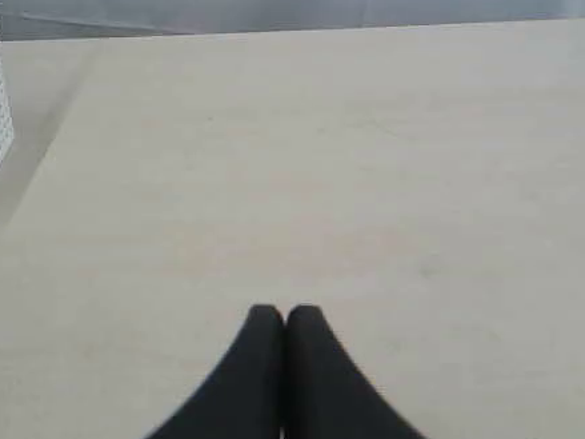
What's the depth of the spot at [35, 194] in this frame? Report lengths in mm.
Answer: 445 mm
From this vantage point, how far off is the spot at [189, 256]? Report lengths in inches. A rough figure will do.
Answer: 15 in
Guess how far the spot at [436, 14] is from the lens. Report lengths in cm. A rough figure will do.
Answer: 90 cm
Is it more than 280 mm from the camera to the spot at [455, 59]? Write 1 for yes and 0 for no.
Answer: 1
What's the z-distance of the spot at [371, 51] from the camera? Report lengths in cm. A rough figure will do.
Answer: 61 cm
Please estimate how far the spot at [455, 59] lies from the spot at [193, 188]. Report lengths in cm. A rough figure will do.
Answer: 28 cm
